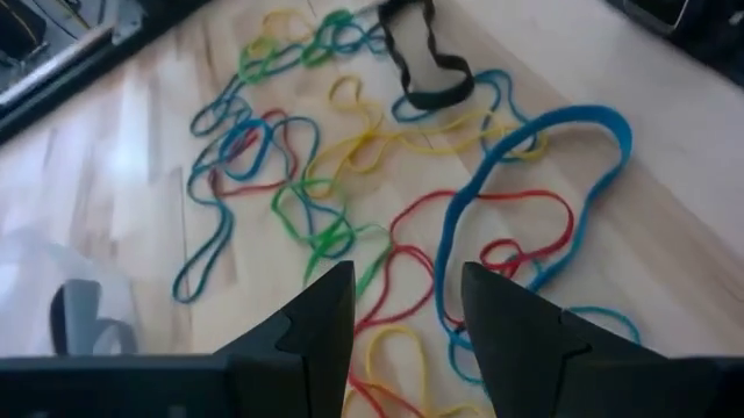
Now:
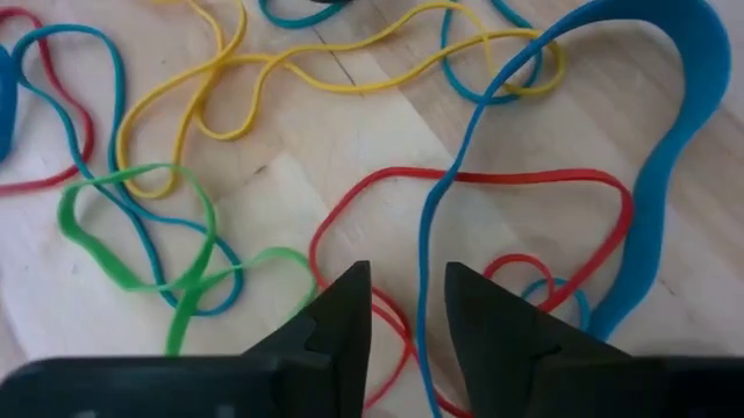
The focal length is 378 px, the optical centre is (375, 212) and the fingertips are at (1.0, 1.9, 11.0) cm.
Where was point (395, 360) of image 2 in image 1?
[424, 291]
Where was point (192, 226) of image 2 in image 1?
[332, 212]
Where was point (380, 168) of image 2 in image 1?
[436, 190]
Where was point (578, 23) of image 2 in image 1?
[554, 122]
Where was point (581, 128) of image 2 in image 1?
[554, 176]
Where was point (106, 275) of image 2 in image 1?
[285, 231]
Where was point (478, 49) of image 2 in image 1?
[499, 134]
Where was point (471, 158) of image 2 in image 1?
[487, 188]
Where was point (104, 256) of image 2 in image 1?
[286, 222]
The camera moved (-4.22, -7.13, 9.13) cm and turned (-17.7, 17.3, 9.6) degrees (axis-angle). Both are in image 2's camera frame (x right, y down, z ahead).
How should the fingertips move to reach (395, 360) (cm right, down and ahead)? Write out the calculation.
In image 1: (424, 291)
Lens distortion: small
Corrected for the turn = (424, 291) rotated by (17.7, -17.3, -9.6) degrees = (311, 173)
Shift in y = 173 - 360 = -187 px
Pixels from centre = 173 - 212 = -39 px
Depth = (focal length * move down - pixels from centre * move ahead) / shift = (378 * (-7.13) - (-39) * 9.13) / (-187) = (-2695.14 - (-356.07)) / (-187) = -2339.07 / (-187) = 12.5 cm
Right of the camera = (x - centre x) * depth / focal length = (395 - 375) * 12.5 / 378 = 0.7 cm
Down from the camera = (y - centre y) * depth / focal length = (360 - 212) * 12.5 / 378 = 4.9 cm
Offset = (right, down, depth) - fingertips = (0.7, 4.9, 12.5) - (1.0, 1.9, 11.0) = (-0.3, 3.0, 1.5) cm
Would the fingertips close on that exact spot? no
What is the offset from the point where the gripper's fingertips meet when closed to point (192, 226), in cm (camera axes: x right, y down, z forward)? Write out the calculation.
In image 1: (332, 212)
Lens distortion: small
Corrected for the turn = (332, 212) rotated by (17.7, -17.3, -9.6) degrees = (193, 105)
Shift in y = 105 - 226 = -121 px
Pixels from centre = 105 - 212 = -107 px
Depth = (focal length * move down - pixels from centre * move ahead) / shift = (378 * (-7.13) - (-107) * 9.13) / (-121) = (-2695.14 - (-976.91)) / (-121) = -1718.23 / (-121) = 14.2 cm
Right of the camera = (x - centre x) * depth / focal length = (192 - 375) * 14.2 / 378 = -6.9 cm
Down from the camera = (y - centre y) * depth / focal length = (226 - 212) * 14.2 / 378 = 0.5 cm
Offset = (right, down, depth) - fingertips = (-6.9, 0.5, 14.2) - (1.0, 1.9, 11.0) = (-7.9, -1.4, 3.2) cm
Would the fingertips close on that exact spot? no
